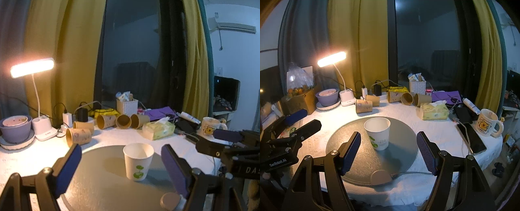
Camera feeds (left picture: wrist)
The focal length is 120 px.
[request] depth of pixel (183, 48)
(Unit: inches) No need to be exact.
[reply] 45 inches
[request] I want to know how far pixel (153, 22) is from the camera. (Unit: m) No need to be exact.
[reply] 1.03 meters
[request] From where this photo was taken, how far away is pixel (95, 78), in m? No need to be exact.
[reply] 0.67 meters
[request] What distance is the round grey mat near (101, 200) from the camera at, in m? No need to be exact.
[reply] 0.20 meters
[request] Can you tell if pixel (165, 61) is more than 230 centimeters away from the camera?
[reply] No
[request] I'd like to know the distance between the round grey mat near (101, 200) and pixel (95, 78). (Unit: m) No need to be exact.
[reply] 0.60 meters
